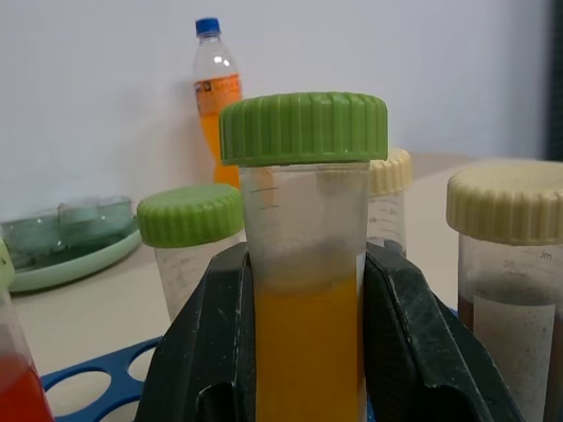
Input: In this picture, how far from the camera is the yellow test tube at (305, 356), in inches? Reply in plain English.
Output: The yellow test tube at (305, 356) is at a depth of 3.2 in.
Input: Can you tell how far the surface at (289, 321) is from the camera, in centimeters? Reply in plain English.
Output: The distance from the camera to the surface at (289, 321) is 8.1 cm.
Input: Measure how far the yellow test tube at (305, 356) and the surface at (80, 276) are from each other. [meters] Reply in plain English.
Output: The real-world distance between the yellow test tube at (305, 356) and the surface at (80, 276) is approximately 0.400 m.
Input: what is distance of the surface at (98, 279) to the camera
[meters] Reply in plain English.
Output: The camera is separated from the surface at (98, 279) by 0.422 m.
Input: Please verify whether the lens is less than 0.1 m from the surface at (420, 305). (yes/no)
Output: yes
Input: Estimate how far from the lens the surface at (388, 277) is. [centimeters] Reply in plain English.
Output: The surface at (388, 277) lies at roughly 7.6 cm from the camera.
